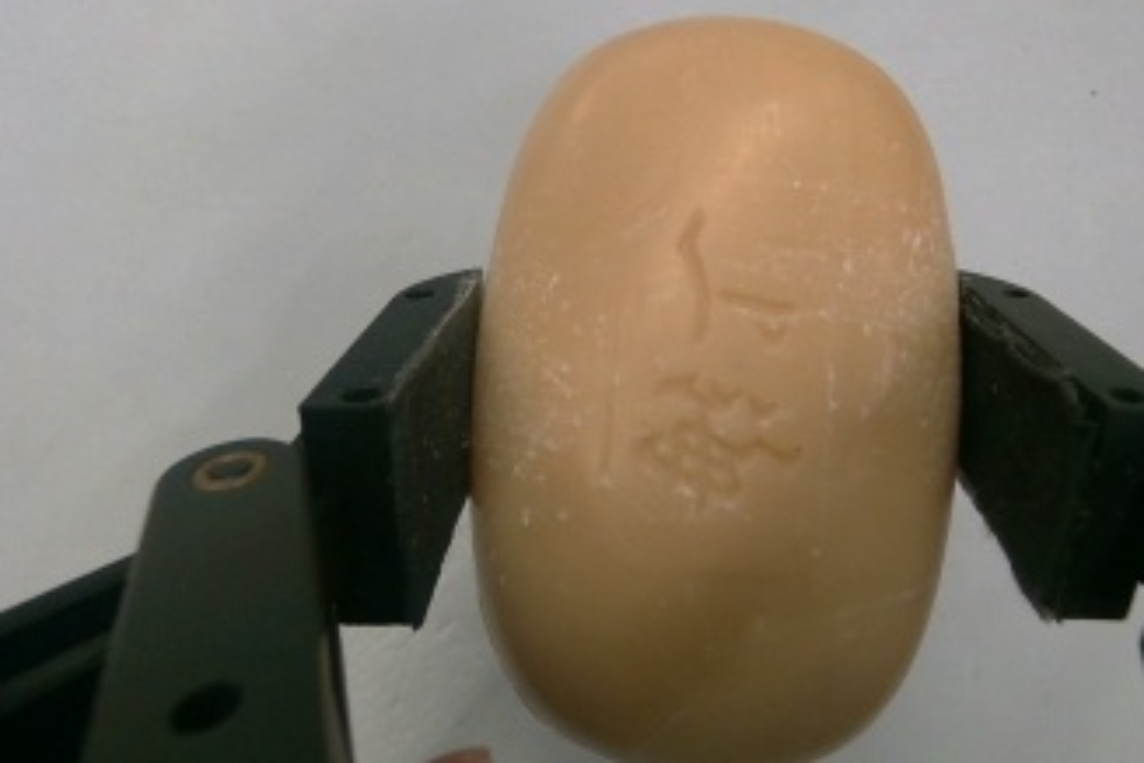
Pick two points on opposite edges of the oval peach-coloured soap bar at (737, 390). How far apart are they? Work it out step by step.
Actual span: about 5.5 cm
Endpoints: (476, 382), (955, 397)
Apparent span = sqrt((955 - 476)^2 + (397 - 382)^2) = 479 px
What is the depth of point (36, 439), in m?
0.156
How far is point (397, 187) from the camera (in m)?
0.172
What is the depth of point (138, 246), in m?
0.167
